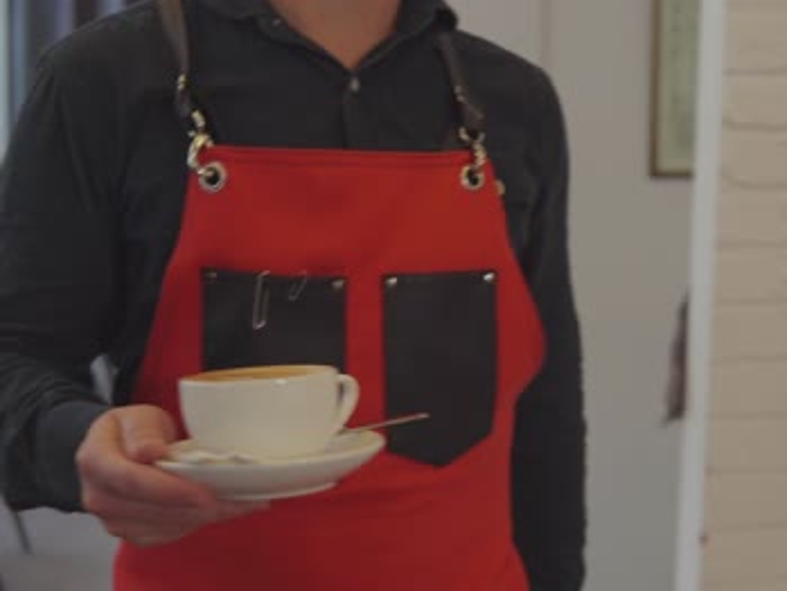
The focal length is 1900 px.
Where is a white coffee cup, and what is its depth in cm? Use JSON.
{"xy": [267, 409], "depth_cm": 129.1}
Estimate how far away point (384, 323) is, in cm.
153.8
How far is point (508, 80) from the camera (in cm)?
170.0
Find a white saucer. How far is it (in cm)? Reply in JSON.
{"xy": [280, 470], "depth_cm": 123.9}
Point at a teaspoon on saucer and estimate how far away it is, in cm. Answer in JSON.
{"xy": [258, 461], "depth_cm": 124.4}
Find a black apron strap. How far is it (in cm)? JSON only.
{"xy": [465, 116], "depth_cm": 161.9}
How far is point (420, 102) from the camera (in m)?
1.617
